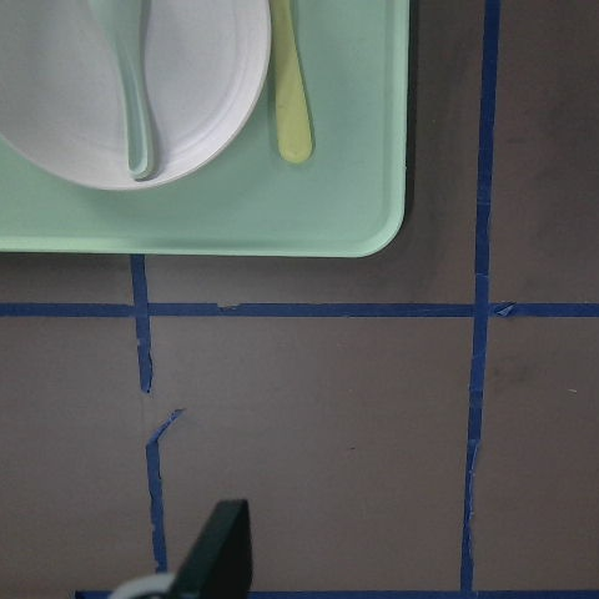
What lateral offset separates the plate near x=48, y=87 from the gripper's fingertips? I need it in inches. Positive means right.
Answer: -9.1
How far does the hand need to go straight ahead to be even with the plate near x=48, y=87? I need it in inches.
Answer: 9.2
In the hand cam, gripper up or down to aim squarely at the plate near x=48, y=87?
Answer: up
